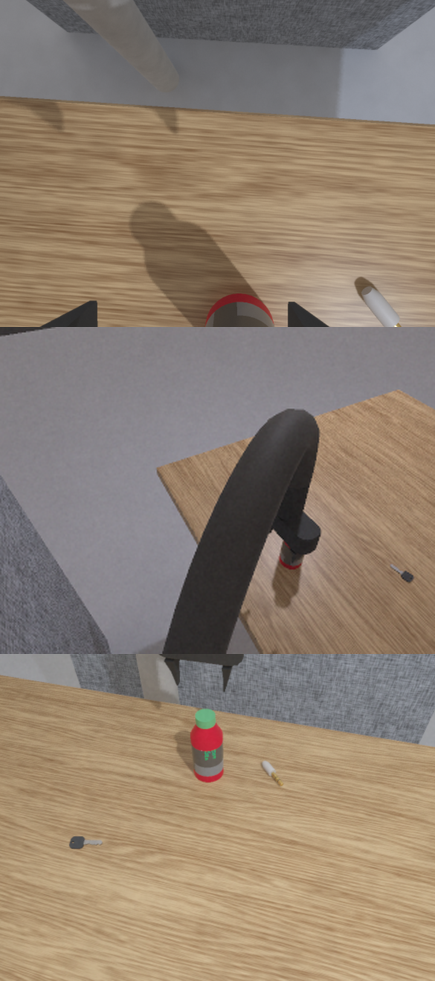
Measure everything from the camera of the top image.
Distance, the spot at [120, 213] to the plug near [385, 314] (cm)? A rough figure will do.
20
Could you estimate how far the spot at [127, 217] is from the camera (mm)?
251
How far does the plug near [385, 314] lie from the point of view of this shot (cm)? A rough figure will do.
23
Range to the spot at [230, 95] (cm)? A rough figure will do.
113
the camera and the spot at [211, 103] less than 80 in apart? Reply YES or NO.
YES
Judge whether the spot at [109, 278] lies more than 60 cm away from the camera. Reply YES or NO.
NO
